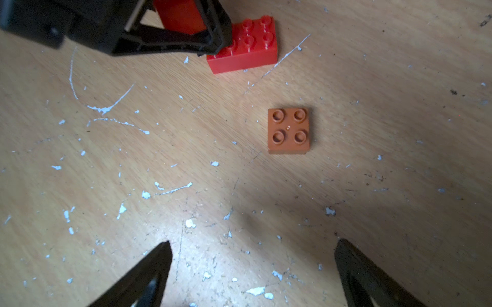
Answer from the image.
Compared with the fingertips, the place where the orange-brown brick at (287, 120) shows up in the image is higher.
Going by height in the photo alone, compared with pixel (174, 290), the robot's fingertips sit higher.
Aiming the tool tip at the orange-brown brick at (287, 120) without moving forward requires 29mm right and 48mm up.
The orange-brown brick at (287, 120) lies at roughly 134mm from the camera.
